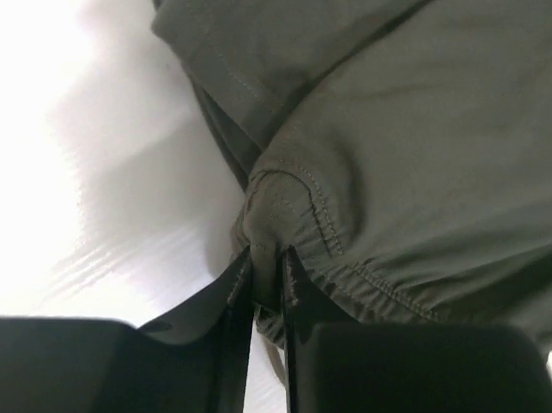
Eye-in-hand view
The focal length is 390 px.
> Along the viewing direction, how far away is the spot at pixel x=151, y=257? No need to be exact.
17 centimeters
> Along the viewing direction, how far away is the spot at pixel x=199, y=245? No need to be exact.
17 centimeters
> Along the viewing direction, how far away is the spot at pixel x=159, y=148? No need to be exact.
16 centimeters
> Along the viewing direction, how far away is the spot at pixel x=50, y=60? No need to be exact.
14 centimeters
